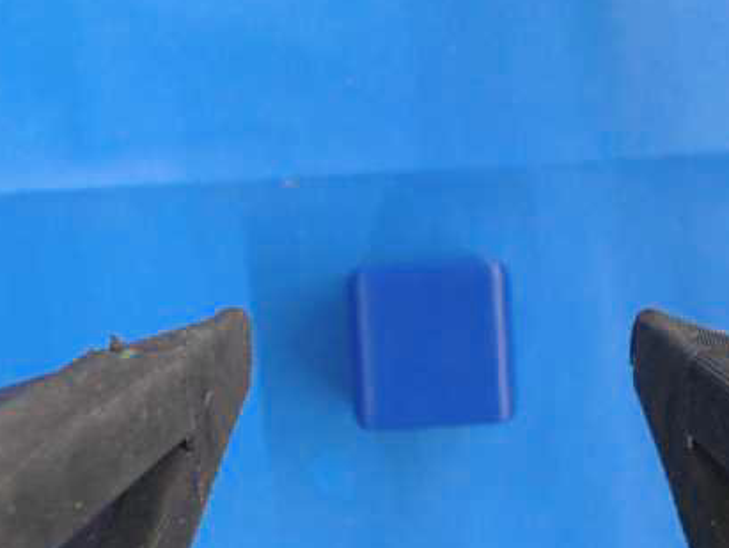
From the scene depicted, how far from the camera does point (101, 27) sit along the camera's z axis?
0.318 metres

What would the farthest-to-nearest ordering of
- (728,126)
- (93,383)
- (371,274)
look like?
(728,126) → (371,274) → (93,383)

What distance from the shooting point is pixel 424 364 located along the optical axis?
0.917 feet

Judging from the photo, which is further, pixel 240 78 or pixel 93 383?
pixel 240 78

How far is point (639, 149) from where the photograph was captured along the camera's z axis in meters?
0.317

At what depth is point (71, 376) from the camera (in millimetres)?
129

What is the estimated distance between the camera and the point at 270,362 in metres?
0.322

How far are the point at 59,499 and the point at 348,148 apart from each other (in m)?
0.223

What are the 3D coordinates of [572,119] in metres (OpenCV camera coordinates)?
(0.059, -0.044, 0.317)

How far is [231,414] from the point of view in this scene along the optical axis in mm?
159

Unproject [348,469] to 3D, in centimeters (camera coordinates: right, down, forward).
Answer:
(-0.5, 5.6, 32.3)

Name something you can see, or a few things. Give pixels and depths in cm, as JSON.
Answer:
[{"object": "block", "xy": [428, 341], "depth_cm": 27.9}]

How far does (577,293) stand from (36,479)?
0.778 feet

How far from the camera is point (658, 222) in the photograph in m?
0.318

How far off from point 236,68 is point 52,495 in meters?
0.229

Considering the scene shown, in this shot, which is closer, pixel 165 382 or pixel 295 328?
pixel 165 382

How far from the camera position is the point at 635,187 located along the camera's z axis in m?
0.318

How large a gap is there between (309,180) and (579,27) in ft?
0.285
